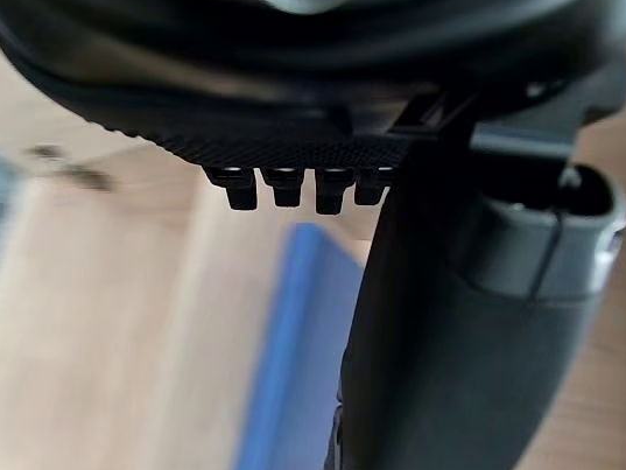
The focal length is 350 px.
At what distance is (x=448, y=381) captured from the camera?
5.2cm

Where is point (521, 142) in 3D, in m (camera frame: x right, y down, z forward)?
(0.027, -0.012, 0.047)

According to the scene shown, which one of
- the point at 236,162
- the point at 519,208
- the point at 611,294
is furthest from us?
the point at 611,294

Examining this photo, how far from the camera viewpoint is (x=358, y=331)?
0.215ft

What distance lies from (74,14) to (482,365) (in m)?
0.070

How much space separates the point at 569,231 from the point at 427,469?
0.150 feet

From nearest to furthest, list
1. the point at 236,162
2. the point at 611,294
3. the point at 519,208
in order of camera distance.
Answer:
the point at 519,208, the point at 236,162, the point at 611,294

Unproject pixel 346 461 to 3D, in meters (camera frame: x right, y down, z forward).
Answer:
(0.007, 0.047, 0.069)

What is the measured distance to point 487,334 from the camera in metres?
0.048

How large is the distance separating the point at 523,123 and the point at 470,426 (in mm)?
45

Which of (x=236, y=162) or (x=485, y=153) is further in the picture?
(x=236, y=162)

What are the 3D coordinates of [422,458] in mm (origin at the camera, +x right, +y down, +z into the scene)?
(19, 39, 58)

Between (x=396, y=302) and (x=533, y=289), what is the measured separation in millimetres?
18

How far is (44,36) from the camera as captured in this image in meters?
0.047

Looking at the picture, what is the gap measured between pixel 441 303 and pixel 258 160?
52 millimetres

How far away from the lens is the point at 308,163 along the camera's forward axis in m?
0.082

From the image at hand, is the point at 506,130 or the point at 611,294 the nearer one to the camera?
the point at 506,130

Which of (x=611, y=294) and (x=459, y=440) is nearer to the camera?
(x=459, y=440)

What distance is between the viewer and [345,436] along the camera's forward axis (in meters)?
0.069

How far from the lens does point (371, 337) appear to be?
0.060 meters

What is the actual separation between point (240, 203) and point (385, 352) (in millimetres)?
112

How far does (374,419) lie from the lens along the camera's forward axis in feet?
0.197

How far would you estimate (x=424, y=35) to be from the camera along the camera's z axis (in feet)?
0.143
